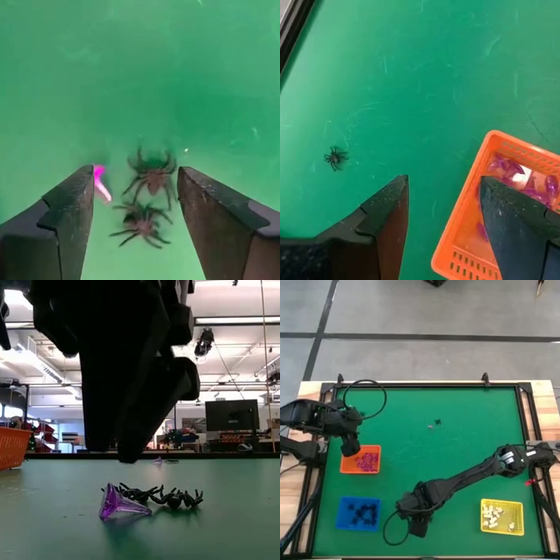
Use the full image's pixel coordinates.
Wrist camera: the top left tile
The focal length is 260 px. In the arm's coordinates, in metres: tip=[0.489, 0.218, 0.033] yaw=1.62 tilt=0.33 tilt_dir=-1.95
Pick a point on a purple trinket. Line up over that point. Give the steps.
Purple trinket: pixel (101, 185)
Going straight down, the gripper lands at: (154, 163)
Offset right in the picture ≈ -0.029 m
Offset up in the picture ≈ -0.014 m
Picture right, in the arm's axes = (cos(yaw), sin(yaw)) = (cos(1.62), sin(1.62)) = (-0.049, 0.999)
Picture up, in the arm's axes = (-sin(yaw), cos(yaw)) = (-0.999, -0.049)
Move = offset right × picture right + offset up × picture up = -0.029 × (-0.049, 0.999) + (-0.014) × (-0.999, -0.049) = (0.015, -0.028) m
Goal = tip + move = (0.489, 0.218) + (0.015, -0.028) = (0.504, 0.190) m
Length of the move = √(0.015² + (-0.028)²) = 0.032 m
Lined up before the move (within 0.02 m)? 0.032 ≥ 0.02, so no
